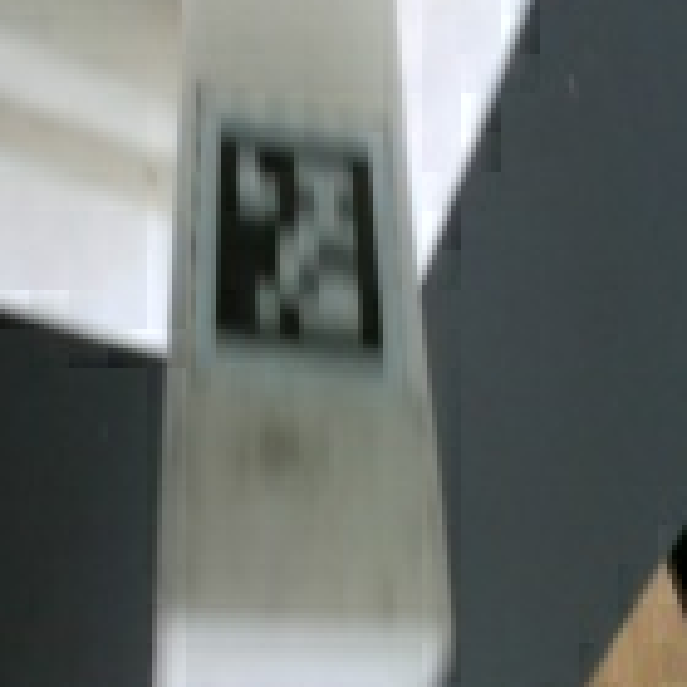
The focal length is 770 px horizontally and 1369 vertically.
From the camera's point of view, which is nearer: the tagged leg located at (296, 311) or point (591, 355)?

the tagged leg located at (296, 311)

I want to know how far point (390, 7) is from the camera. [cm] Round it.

11 centimeters

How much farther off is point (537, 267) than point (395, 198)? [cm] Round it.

12 centimeters

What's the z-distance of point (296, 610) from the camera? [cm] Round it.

8 centimeters

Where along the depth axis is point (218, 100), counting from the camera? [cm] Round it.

10 centimeters

